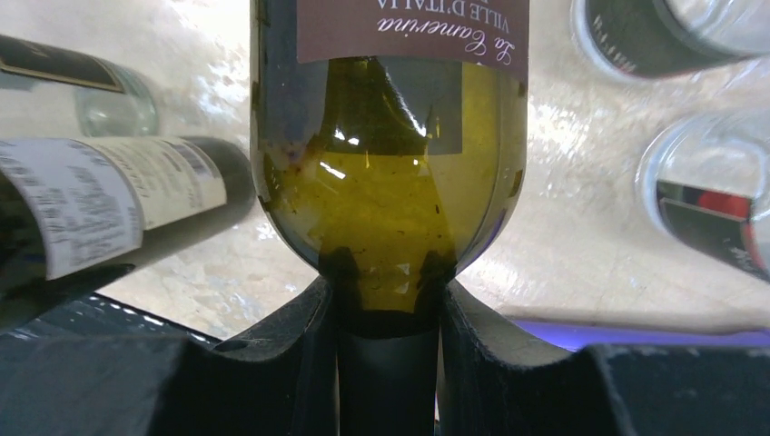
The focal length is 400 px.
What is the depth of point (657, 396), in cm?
3.1
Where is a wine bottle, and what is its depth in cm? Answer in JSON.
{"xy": [389, 93], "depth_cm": 8.7}
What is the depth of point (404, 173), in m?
0.09
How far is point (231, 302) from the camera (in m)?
0.34
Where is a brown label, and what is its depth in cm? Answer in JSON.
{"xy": [468, 31], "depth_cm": 9.0}
